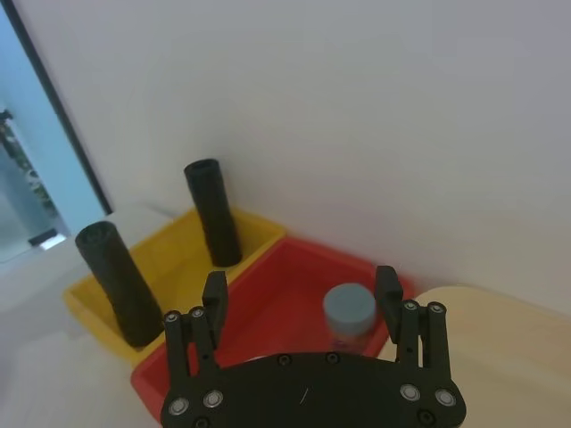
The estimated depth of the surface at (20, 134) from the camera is 47.6 in.
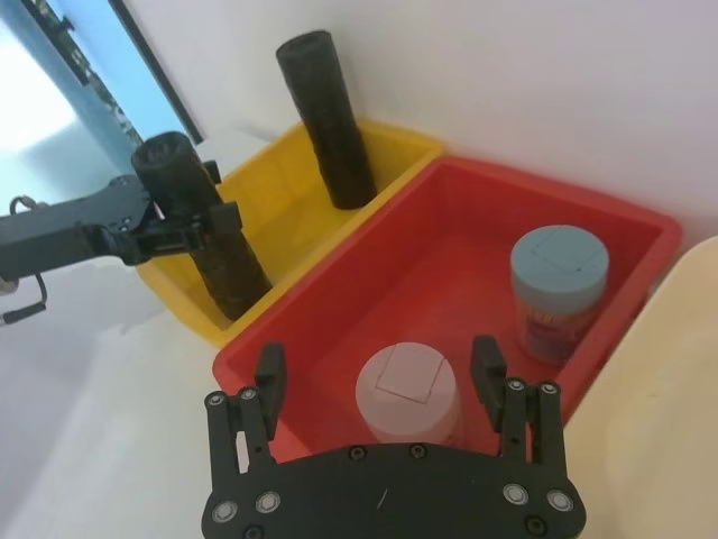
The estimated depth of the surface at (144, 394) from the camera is 14.4 in.
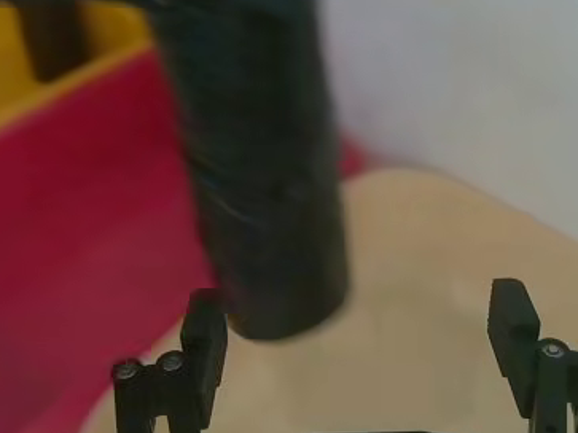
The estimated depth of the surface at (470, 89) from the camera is 12.4 in.
